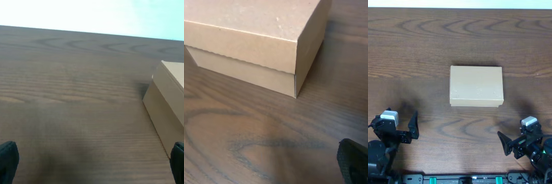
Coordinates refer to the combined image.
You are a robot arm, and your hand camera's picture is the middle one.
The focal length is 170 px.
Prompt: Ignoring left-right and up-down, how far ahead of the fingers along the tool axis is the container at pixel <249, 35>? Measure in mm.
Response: 104 mm

